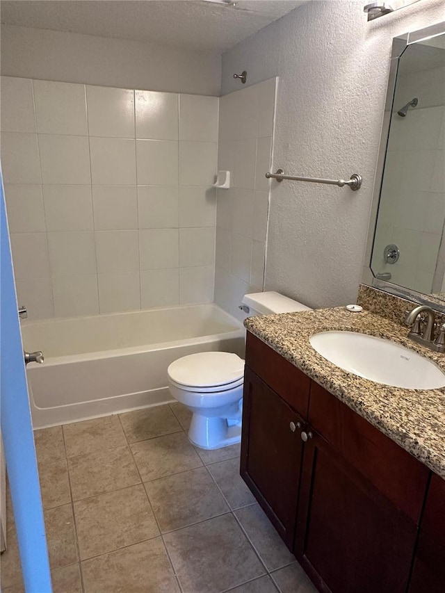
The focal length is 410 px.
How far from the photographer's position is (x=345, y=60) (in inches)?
68.2

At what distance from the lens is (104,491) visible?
73.5 inches

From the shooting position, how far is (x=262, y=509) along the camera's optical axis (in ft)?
5.45

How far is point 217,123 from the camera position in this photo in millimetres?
2941

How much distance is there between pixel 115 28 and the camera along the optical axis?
2.35 meters

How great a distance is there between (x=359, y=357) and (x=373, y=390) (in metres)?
0.40

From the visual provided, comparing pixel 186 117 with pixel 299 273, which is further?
pixel 186 117

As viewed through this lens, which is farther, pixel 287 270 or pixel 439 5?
pixel 287 270

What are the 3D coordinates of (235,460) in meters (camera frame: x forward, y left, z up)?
(2.10, -0.07, -0.84)

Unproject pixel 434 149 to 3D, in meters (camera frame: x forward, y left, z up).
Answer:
(1.41, -0.73, 0.50)

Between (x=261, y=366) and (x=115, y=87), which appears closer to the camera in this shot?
(x=261, y=366)

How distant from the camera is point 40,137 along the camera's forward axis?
255 cm

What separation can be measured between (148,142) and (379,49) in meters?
1.67

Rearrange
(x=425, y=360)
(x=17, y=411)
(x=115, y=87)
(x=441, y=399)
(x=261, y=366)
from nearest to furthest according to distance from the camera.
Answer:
(x=17, y=411)
(x=441, y=399)
(x=425, y=360)
(x=261, y=366)
(x=115, y=87)

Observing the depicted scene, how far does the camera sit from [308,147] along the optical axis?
202 cm

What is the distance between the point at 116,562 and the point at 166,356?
117cm

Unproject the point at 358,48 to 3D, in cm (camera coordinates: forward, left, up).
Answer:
(166, -55, 100)

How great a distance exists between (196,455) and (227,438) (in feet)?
0.67

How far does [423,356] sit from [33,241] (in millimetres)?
2393

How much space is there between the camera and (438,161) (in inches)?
55.0

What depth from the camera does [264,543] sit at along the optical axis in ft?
5.35

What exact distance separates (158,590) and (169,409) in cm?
116

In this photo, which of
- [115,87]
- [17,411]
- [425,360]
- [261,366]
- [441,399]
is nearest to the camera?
[17,411]
